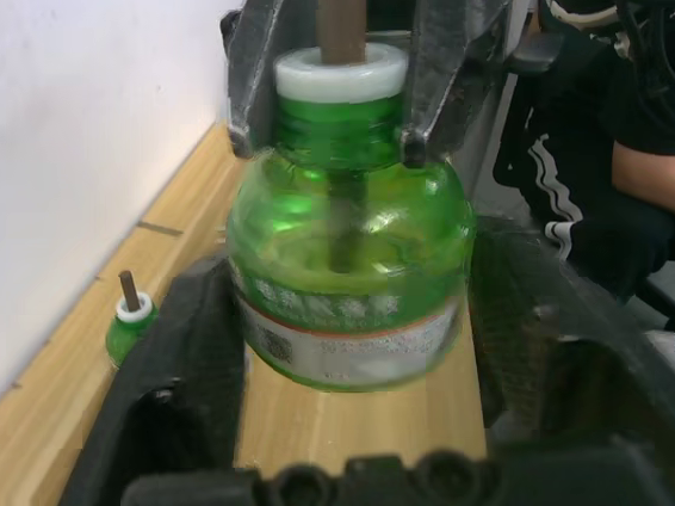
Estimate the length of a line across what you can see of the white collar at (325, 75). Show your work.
True span ≈ 1.8 cm
Endpoints: (276, 79), (406, 71)
Span in the image = √((406 - 276)² + (79 - 71)²) = 130 px
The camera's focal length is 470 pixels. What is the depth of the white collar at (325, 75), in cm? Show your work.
Depth = focal length · true span / span in the image = 470 · 1.8 / 130 = 6.5 cm
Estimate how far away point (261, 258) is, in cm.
7.7
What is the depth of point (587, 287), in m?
0.07
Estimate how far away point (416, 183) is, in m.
0.07
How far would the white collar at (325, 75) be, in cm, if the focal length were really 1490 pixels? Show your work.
Depth = focal length · true span / span in the image = 1490 · 1.8 / 130 = 20.6 cm
